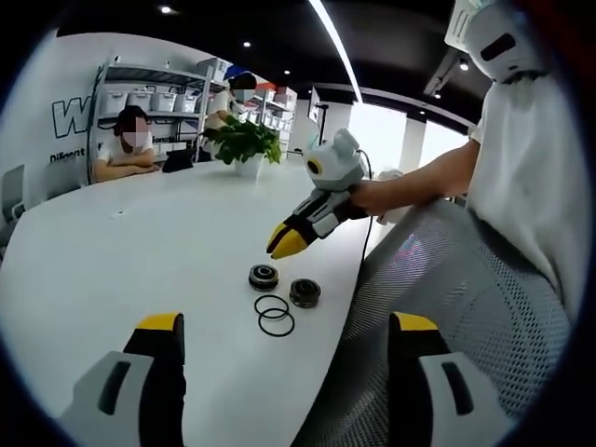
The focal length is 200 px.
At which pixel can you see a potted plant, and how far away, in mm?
(244, 140), 827 mm

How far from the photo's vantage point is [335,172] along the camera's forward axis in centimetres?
24.9

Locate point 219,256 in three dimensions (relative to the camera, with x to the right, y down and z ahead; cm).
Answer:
(-13.0, 5.2, 32.4)

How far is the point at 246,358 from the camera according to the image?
0.167 meters

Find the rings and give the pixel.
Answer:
[275, 315]

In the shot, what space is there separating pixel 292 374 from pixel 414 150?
6038mm

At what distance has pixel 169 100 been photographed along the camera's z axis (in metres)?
1.603

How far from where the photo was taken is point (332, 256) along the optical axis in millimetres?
382

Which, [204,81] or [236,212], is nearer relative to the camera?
[236,212]

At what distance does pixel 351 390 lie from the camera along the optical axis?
141mm

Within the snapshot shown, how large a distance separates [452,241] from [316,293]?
0.190 metres

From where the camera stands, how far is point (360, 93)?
13.858 ft

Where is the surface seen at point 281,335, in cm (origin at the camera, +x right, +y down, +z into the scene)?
(-1.4, 12.6, 20.3)

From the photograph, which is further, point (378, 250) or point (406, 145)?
point (406, 145)

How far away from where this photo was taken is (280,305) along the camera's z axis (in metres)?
0.248

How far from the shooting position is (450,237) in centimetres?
19.0

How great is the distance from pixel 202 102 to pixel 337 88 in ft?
13.009

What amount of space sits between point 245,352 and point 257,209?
1.419ft
